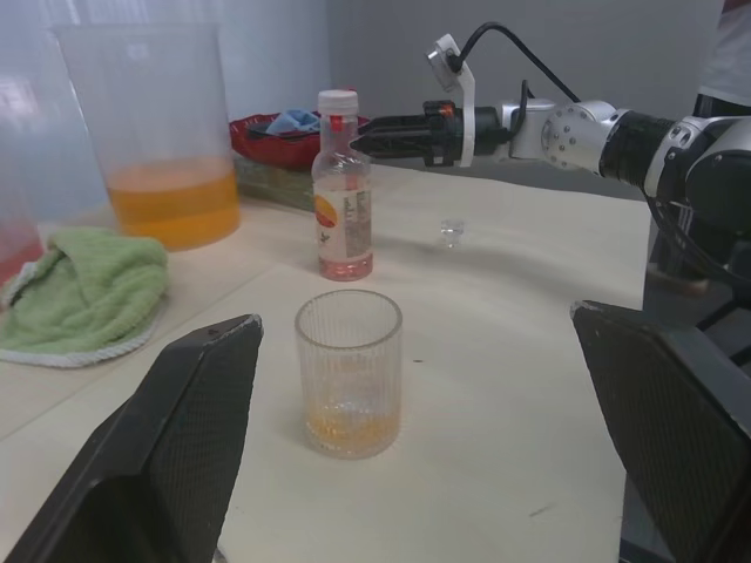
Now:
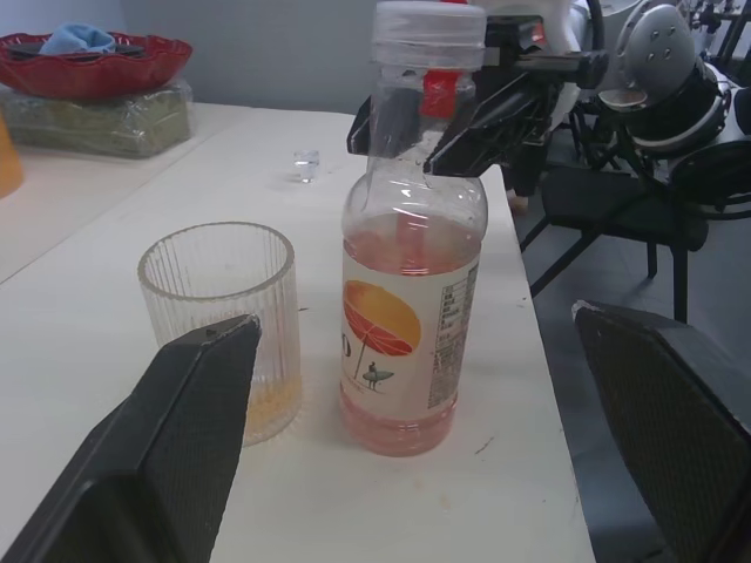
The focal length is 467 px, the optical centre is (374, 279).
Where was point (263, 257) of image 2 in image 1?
[382, 319]
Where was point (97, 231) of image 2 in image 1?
[281, 272]
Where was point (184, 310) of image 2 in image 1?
[318, 352]
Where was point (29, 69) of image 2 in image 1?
[258, 146]
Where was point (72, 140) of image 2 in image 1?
[277, 195]
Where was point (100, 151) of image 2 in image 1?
[294, 205]
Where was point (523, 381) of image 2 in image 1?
[594, 464]
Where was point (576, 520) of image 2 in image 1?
out of view
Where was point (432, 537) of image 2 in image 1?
out of view
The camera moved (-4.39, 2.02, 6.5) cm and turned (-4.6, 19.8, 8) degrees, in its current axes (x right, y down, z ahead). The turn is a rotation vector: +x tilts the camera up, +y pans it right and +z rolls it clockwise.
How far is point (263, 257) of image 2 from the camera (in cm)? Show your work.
Same point in image 1: (382, 319)
Lens distortion: small
Without the rotation = (382, 319) rotated by (4.6, -19.8, -8) degrees = (219, 292)
Shift in x = 219 − 263 = -44 px
Pixels from centre = 219 − 374 = -155 px
Depth = (focal length × move right − pixels from centre × move ahead) / shift = (467 × (-4.39) − (-155) × 6.5) / (-44) = (-2050.13 − (-1007.5)) / (-44) = -1042.63 / (-44) = 23.7 cm
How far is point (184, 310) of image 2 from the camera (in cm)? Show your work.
Same point in image 1: (318, 352)
Lens distortion: small
Without the rotation = (318, 352) rotated by (4.6, -19.8, -8) degrees = (152, 339)
Shift in x = 152 − 184 = -32 px
Pixels from centre = 152 − 374 = -222 px
Depth = (focal length × move right − pixels from centre × move ahead) / shift = (467 × (-4.39) − (-222) × 6.5) / (-32) = (-2050.13 − (-1443)) / (-32) = -607.13 / (-32) = 19.0 cm
